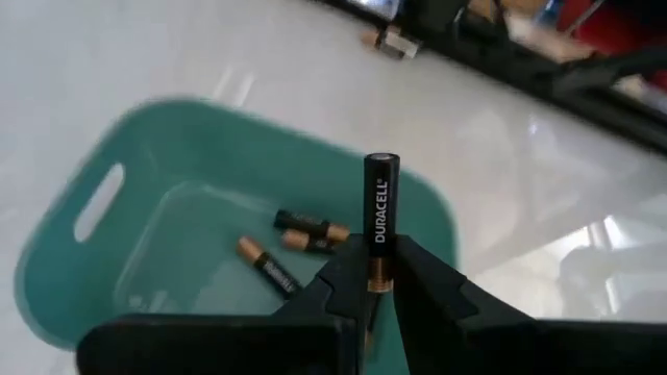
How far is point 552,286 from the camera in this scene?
24.8 cm

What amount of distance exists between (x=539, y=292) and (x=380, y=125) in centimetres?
17.0

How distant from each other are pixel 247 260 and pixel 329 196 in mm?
57

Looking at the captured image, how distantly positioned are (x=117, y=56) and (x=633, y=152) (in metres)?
0.511

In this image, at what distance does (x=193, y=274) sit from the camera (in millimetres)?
172

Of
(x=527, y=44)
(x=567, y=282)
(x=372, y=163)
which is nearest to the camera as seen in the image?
(x=372, y=163)

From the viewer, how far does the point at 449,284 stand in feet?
0.227

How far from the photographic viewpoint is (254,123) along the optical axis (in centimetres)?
15.8

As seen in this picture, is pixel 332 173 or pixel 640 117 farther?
pixel 640 117

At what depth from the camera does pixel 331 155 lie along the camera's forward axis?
16.9 cm

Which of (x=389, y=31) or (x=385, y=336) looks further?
(x=389, y=31)

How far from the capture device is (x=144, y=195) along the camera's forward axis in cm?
16.3

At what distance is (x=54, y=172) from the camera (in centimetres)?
17.6

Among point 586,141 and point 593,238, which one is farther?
point 586,141

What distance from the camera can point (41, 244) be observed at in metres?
0.107

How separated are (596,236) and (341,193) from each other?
0.250 metres

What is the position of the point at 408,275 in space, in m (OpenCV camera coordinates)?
(0.016, 0.020, 0.078)

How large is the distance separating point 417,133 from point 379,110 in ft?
0.120

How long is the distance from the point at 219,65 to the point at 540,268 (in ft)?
0.931

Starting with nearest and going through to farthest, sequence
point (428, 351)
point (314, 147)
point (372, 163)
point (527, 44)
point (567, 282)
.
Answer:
point (428, 351), point (372, 163), point (314, 147), point (567, 282), point (527, 44)

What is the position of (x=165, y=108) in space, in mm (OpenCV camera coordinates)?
(-74, -35, 145)

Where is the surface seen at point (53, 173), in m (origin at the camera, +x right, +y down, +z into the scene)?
(-0.149, -0.009, 0.175)

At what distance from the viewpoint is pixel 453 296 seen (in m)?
0.065
